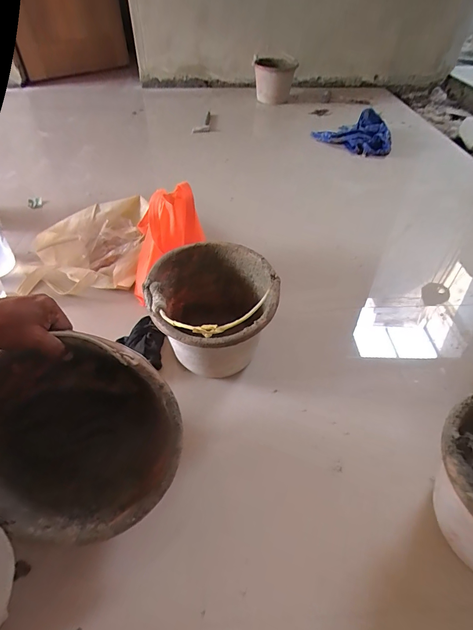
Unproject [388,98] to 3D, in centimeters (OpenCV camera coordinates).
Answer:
(101.0, -143.5, 230.5)

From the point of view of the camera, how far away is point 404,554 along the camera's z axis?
53.8 cm

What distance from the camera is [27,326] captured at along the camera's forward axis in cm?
41.6

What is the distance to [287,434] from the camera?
2.172ft

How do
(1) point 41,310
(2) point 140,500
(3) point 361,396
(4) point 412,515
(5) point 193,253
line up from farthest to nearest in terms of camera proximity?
(5) point 193,253 → (3) point 361,396 → (4) point 412,515 → (2) point 140,500 → (1) point 41,310

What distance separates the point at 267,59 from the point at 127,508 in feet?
8.495

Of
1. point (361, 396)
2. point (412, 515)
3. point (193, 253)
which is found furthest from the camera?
point (193, 253)

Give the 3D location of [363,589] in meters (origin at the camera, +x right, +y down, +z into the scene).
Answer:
(0.188, 0.406, 0.514)

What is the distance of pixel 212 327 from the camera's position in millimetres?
519

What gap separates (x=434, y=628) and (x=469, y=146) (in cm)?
202.6

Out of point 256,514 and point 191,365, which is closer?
point 256,514

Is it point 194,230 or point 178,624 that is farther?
point 194,230

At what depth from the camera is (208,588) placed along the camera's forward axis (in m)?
0.521

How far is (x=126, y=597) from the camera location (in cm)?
51.5

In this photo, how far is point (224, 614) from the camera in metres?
0.495

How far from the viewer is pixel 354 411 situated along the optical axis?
2.265 feet

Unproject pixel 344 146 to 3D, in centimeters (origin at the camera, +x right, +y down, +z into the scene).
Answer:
(51.7, -81.0, 166.7)

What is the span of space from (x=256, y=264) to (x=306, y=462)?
400mm

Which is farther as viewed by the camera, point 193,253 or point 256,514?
point 193,253

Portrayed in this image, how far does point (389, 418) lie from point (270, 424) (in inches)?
8.93

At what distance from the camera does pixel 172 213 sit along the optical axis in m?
0.767

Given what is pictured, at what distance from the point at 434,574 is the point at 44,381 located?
0.683 m

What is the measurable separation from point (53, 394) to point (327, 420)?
0.510 m
